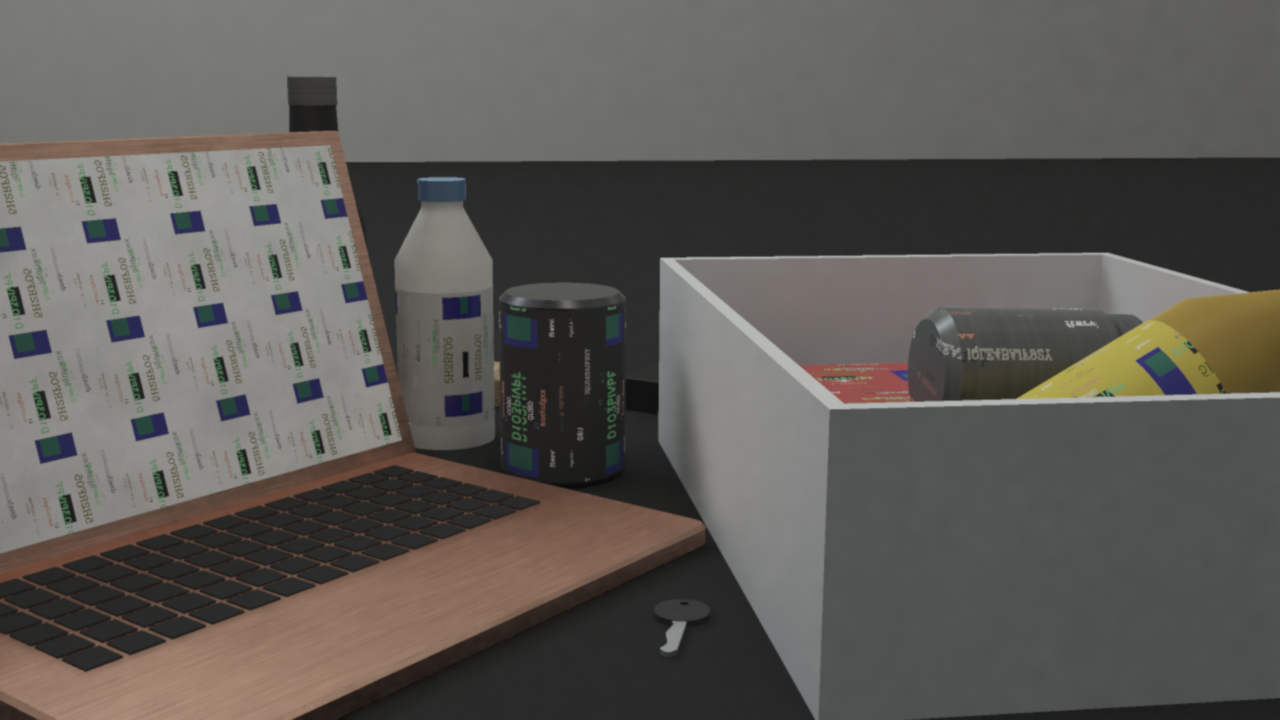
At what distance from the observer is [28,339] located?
647 millimetres

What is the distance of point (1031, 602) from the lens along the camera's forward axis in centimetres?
50.9

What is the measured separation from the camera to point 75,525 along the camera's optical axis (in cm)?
65.0

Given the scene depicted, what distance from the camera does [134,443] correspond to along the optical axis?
68.0cm

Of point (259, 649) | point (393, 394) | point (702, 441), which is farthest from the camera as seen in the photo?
point (393, 394)

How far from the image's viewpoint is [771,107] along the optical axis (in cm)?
373.5

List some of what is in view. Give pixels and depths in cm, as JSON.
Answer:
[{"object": "can", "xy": [562, 383], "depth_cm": 77.4}, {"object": "key", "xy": [679, 620], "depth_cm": 59.5}]

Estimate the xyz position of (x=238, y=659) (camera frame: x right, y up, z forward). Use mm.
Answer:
(-155, -116, 531)

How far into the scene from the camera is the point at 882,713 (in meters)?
0.510

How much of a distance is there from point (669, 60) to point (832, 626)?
3.282 m

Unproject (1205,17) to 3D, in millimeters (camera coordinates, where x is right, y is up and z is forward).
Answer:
(1613, 977, 3915)

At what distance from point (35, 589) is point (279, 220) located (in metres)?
0.256

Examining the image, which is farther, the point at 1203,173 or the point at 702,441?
the point at 1203,173

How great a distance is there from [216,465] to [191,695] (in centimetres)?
23.1

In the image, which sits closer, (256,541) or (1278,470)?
(1278,470)

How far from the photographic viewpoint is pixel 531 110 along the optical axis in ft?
11.868

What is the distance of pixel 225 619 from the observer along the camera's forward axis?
1.867ft

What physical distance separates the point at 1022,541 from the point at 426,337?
453 millimetres
